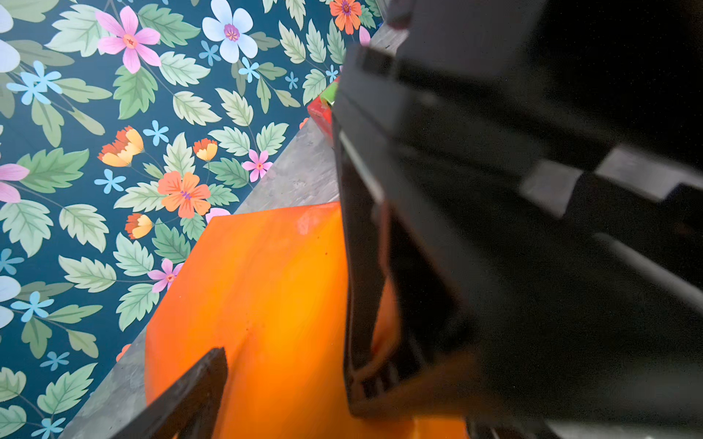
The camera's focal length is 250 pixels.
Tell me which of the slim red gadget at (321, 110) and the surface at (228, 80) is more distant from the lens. The surface at (228, 80)
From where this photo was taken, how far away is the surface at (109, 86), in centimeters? 35.0 centimeters
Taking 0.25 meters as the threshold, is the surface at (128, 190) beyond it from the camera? Yes
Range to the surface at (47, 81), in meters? 0.316 meters
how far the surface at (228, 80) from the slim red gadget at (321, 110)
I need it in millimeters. 266 millimeters
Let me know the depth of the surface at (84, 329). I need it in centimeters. 38.0 centimeters
